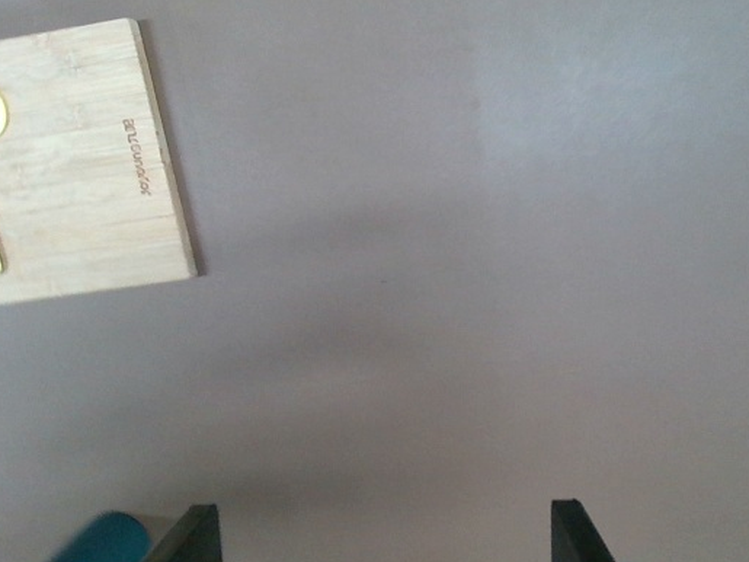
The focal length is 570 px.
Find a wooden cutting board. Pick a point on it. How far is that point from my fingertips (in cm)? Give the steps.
Where the fingertips would meet: pixel (388, 507), depth ≈ 16.4 cm
Wooden cutting board: pixel (77, 187), depth ≈ 52.4 cm
Ahead = object depth − fingertip depth = 52.4 − 16.4 = 36.0 cm
Right of the fingertips ≈ -31.6 cm
Down from the fingertips ≈ -16.8 cm
Distance = √(ahead² + right² + down²) = √(36.0² + (-31.6)² + (-16.8)²) = 50.8 cm
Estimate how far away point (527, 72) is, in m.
0.49
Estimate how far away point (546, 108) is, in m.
0.49
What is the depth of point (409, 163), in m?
0.51
